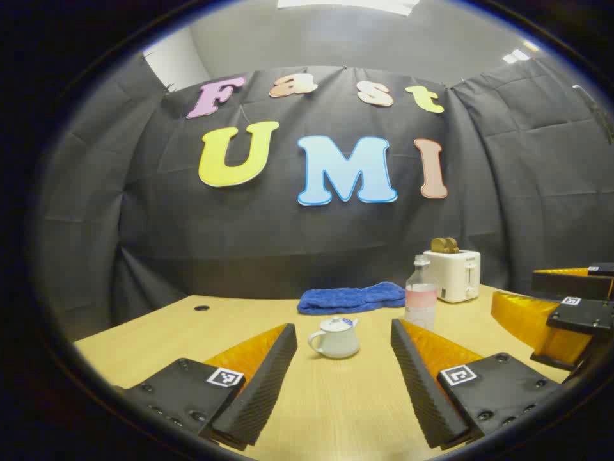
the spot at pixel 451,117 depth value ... 0.719 meters.
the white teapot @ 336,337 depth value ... 0.309 meters.
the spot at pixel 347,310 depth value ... 0.542 meters.
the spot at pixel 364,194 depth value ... 0.730 meters.
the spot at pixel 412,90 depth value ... 0.769 meters.
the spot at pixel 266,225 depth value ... 0.736 meters.
